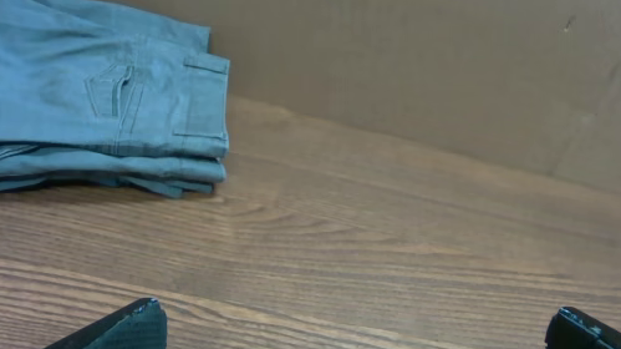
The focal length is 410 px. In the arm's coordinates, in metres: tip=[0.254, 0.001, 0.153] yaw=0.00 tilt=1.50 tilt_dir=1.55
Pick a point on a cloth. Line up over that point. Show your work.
Cloth: at (93, 82)
Where the gripper would land: below the picture
Error right in the picture ≈ -0.235 m
Error up in the picture ≈ 0.310 m
Picture right, in the arm's axes = (cos(yaw), sin(yaw)) = (cos(0.00), sin(0.00)) = (1.000, 0.000)
Picture up, in the arm's axes = (-sin(yaw), cos(yaw)) = (0.000, 1.000)
Move = error right × picture right + error up × picture up = -0.235 × (1.000, 0.000) + 0.310 × (0.000, 1.000) = (-0.235, 0.310) m
New position = tip + move = (0.254, 0.001) + (-0.235, 0.310) = (0.019, 0.311) m
Distance to move = √((-0.235)² + 0.310²) = 0.389 m
Lined up to begin with (within 0.02 m)? 0.389 ≥ 0.02, so no
